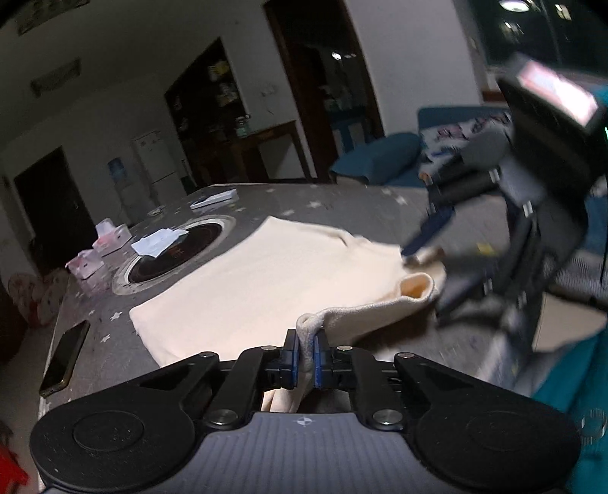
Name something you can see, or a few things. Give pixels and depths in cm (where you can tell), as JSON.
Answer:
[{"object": "black phone", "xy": [65, 357]}, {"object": "cream garment", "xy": [258, 281], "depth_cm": 33.2}, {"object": "round cooktop", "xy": [179, 251], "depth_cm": 55.2}, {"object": "grey star-patterned table", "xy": [342, 207], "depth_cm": 47.2}]

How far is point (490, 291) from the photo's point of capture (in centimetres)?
16.4

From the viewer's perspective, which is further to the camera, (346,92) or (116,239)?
(346,92)

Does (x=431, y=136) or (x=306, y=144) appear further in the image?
(x=306, y=144)

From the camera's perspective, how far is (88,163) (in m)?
3.346

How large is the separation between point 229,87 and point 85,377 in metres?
3.553

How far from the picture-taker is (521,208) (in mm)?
152

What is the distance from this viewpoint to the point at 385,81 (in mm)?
1641

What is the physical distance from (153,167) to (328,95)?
9.475 ft

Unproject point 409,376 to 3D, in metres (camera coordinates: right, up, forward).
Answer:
(0.033, -0.034, 0.080)

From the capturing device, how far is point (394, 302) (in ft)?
0.590

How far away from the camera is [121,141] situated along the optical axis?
142.47 inches

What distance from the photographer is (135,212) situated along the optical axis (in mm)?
4094

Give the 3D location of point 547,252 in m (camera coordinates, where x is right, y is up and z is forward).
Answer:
(0.155, 0.009, 0.132)

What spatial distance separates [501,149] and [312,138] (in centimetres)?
259.2

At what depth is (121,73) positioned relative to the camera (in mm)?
3085

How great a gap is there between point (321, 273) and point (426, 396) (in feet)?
0.794

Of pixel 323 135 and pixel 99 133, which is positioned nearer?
pixel 323 135
